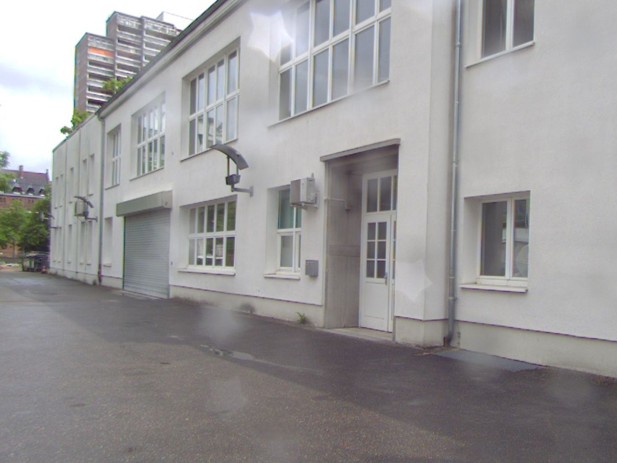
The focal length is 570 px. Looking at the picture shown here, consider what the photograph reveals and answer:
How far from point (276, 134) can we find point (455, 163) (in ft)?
18.2

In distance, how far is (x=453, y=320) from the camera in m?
9.66

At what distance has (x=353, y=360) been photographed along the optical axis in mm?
12127

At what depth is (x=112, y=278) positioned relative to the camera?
27.7 m

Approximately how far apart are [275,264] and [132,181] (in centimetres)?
1264

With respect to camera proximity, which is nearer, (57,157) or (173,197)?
(173,197)

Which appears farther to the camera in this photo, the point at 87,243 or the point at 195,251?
the point at 87,243

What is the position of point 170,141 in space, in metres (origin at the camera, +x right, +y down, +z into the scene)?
(-4.89, -3.08, 20.80)

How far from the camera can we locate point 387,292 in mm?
11578

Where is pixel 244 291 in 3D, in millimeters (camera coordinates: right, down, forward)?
(-1701, 1552, 15352)

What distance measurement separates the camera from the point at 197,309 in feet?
49.6

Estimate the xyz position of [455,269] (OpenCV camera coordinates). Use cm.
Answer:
(252, 63, 964)

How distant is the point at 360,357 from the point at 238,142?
22.6 feet

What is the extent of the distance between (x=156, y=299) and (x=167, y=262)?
2857 mm

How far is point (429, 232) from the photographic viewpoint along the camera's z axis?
377 inches

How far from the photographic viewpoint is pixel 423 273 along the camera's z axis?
31.3 feet

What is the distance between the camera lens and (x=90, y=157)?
32657 mm

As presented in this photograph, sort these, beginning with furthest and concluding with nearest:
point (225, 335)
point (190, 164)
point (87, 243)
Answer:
point (87, 243) > point (190, 164) > point (225, 335)

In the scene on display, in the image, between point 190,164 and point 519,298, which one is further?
point 190,164

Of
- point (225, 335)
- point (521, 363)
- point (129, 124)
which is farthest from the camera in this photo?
point (129, 124)

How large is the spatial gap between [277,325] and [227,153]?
528 cm

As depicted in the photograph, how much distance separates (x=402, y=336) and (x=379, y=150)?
3.37 meters

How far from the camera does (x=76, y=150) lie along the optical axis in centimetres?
3477
